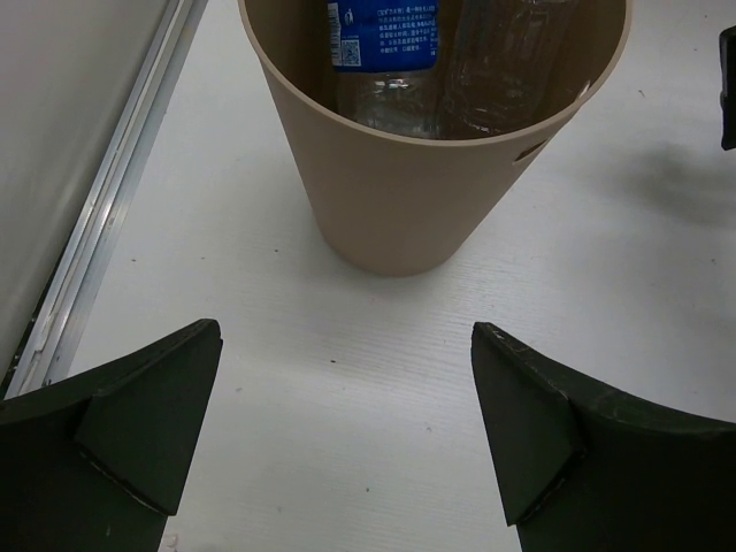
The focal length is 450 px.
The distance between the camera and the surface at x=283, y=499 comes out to 37 centimetres.
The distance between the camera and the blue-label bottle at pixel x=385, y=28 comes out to 23 centimetres.
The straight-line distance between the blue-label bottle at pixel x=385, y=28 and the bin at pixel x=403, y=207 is 9 centimetres.
